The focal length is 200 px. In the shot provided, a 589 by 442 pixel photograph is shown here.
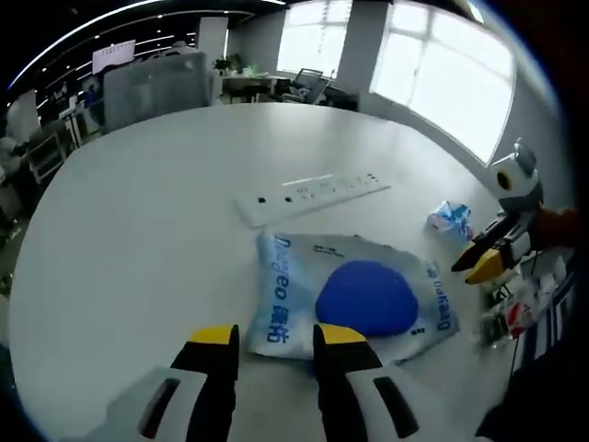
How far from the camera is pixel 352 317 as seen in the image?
0.136 metres

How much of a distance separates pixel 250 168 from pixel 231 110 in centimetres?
36.9

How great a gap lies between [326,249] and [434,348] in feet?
0.509

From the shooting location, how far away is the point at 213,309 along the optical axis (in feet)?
0.456

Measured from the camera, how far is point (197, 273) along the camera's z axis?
0.157 metres

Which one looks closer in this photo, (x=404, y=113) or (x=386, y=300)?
(x=386, y=300)

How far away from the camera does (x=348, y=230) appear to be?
0.688 ft

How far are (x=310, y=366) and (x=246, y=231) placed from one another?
138 mm

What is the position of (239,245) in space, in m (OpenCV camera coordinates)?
(-0.046, 0.012, 0.182)

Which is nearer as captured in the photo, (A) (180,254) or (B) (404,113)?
(A) (180,254)

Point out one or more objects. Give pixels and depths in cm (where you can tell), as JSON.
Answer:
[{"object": "white round table", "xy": [138, 230], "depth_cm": 17.7}, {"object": "white power strip", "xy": [313, 195], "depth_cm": 24.2}, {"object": "white-and-blue wipes packet", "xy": [354, 296], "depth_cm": 14.5}, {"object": "blue tissue pack", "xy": [448, 218], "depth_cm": 25.8}, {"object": "red label", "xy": [515, 313]}]

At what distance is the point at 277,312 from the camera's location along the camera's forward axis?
0.131 metres

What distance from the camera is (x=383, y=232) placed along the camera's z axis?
0.215 meters

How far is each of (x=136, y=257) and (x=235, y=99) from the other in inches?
106.78

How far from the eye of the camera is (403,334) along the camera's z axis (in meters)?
0.129

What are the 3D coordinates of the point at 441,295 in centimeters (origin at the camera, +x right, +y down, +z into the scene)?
(16.0, 6.5, 14.8)

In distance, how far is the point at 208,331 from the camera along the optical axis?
0.085 m

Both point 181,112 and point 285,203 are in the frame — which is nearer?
point 285,203
